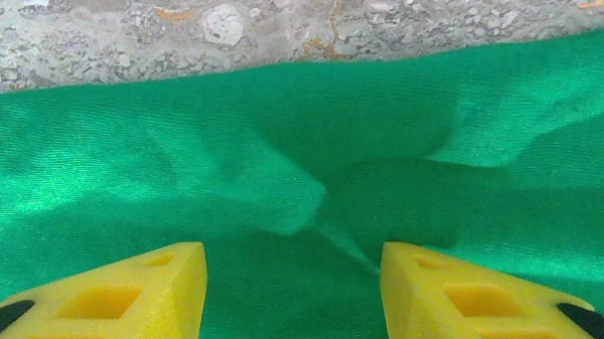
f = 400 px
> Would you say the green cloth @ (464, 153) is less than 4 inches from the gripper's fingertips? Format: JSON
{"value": true}
